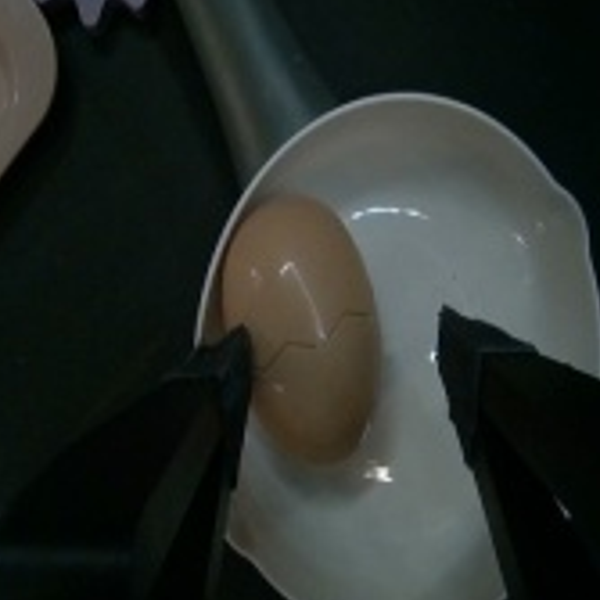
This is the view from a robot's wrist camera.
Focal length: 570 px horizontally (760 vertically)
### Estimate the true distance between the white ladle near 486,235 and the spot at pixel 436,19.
Straight line: 5.7 centimetres.

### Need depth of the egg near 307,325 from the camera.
Depth: 14.3 centimetres.

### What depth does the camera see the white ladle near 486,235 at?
Depth: 17.4 centimetres.

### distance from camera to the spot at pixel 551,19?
Depth: 18.6 centimetres.

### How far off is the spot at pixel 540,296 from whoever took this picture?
It's 17.0 centimetres away.

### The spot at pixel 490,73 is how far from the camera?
It's about 18.5 centimetres away.

